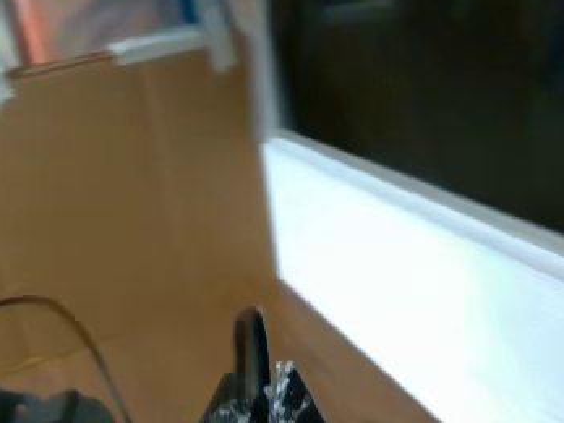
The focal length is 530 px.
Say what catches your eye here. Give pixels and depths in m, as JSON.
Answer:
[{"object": "white ledge", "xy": [469, 271], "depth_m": 0.709}, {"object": "cardboard panel", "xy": [62, 209], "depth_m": 1.050}]

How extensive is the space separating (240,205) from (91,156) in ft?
1.151

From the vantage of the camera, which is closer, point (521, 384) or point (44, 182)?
point (521, 384)

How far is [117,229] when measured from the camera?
1111 millimetres

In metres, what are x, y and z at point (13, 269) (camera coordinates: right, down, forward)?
(-0.552, 0.120, 1.046)

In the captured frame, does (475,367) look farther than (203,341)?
No

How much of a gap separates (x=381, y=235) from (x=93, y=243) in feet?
1.999

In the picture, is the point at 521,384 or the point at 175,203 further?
the point at 175,203

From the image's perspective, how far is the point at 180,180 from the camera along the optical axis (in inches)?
44.85

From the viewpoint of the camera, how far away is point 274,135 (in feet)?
3.861

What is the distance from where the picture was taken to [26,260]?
1.051 metres

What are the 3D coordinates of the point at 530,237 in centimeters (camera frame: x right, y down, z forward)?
(29.0, 3.1, 63.2)

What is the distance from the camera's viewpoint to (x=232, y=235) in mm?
1235

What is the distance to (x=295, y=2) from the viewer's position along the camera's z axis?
1.136m

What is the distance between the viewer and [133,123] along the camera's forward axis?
106.1 cm

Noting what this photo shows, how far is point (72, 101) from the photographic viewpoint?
99.7 cm

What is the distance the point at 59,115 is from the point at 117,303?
0.431 metres

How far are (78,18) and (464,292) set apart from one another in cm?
82.1
